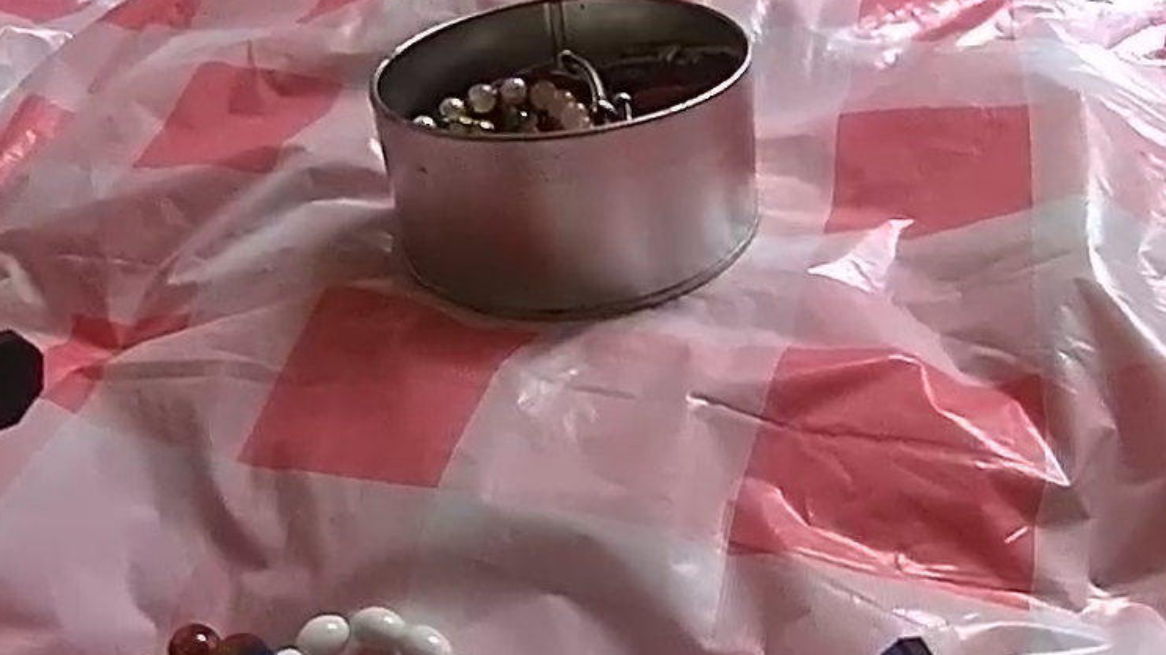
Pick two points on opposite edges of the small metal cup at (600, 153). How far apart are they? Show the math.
Actual span ≈ 8.9 cm
Edge pixels: (391, 177), (754, 137)
Apparent span = √((754 - 391)² + (177 - 137)²) = 365 px
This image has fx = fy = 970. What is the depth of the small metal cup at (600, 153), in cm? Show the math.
Depth = focal length × actual span / apparent span = 970 × 8.9 / 365 = 23.7 cm
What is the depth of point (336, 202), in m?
0.278
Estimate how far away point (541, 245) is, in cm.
21.9
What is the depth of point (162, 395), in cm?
22.5
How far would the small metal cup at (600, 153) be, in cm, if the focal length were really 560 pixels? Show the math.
Depth = focal length × actual span / apparent span = 560 × 8.9 / 365 = 13.7 cm
